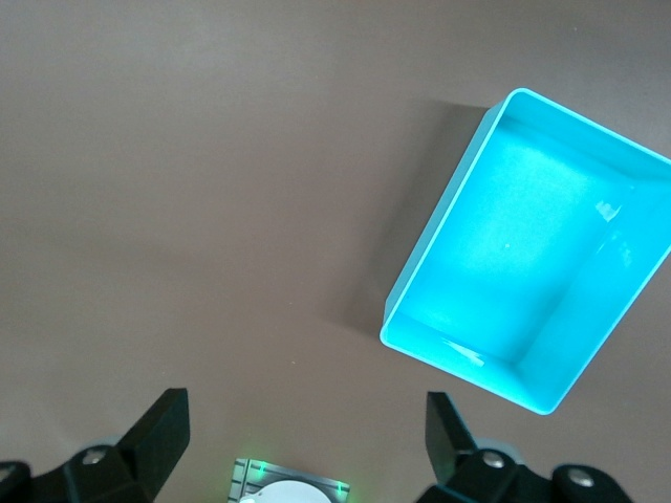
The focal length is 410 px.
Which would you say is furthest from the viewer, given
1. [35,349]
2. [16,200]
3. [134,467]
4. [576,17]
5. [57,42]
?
[35,349]

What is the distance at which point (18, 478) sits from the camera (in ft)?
0.324

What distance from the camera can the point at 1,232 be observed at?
59.2 centimetres

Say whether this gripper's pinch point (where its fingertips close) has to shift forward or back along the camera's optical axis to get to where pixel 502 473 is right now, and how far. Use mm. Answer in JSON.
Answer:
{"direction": "back", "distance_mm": 65}

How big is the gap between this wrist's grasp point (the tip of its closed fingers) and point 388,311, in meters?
0.351

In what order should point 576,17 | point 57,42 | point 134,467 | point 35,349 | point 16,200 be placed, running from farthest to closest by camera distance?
point 35,349 → point 16,200 → point 57,42 → point 576,17 → point 134,467

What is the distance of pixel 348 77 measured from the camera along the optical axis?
510 mm

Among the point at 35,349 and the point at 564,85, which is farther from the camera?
the point at 35,349

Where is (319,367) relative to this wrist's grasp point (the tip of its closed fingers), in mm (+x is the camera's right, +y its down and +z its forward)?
(-18, 114, 453)

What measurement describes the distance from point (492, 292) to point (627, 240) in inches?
6.88

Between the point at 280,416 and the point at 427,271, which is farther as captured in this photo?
the point at 280,416

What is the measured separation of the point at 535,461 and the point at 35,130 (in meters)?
0.885

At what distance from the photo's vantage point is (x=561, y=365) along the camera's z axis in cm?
51.9

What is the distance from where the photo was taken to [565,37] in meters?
0.484

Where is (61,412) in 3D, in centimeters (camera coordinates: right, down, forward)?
(-45.9, 26.5, 66.7)

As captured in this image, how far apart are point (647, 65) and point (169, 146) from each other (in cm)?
61.0

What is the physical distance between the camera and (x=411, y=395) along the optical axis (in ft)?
2.032

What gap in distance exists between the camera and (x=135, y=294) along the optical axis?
0.604 metres

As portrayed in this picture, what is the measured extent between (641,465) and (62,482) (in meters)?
0.800

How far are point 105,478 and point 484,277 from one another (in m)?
0.537

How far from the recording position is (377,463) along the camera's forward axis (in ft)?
2.148

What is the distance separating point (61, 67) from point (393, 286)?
0.532 metres

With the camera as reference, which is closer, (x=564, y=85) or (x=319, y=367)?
(x=564, y=85)

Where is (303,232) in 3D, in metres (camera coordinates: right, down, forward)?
(-0.048, -0.029, 0.565)

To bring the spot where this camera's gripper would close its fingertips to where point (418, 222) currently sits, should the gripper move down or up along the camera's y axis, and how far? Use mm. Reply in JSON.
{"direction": "up", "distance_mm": 101}

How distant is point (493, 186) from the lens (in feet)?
1.752

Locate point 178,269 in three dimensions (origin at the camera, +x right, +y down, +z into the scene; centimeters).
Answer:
(-23.2, 2.4, 59.0)
